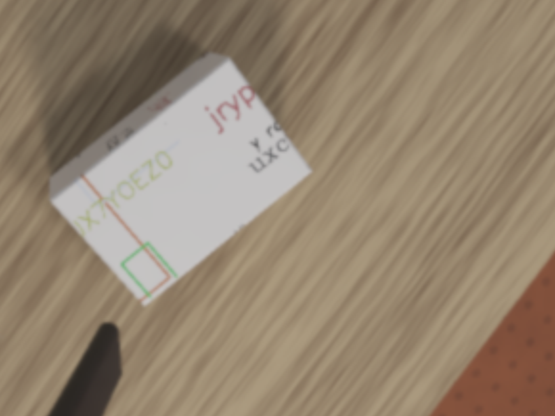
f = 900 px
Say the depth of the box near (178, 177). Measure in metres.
It's about 0.29 metres away.
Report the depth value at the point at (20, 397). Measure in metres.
Maybe 0.33 metres.
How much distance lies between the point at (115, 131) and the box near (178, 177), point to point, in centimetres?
Roughly 4 centimetres in a straight line.
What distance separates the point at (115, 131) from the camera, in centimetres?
That's 31 centimetres.
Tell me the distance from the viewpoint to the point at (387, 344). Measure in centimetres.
36 centimetres, roughly.
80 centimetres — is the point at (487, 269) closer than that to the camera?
Yes
